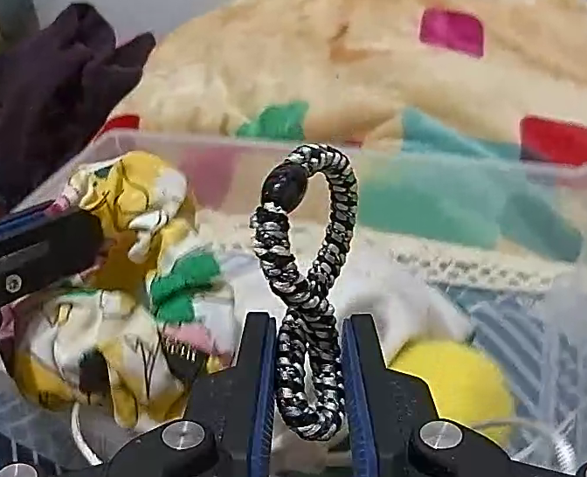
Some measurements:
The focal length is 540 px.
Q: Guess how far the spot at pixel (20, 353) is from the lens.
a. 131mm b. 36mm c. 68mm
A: a. 131mm
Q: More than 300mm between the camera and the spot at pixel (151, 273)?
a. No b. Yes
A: a. No
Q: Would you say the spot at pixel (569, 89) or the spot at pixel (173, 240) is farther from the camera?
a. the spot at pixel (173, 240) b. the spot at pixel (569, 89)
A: b. the spot at pixel (569, 89)
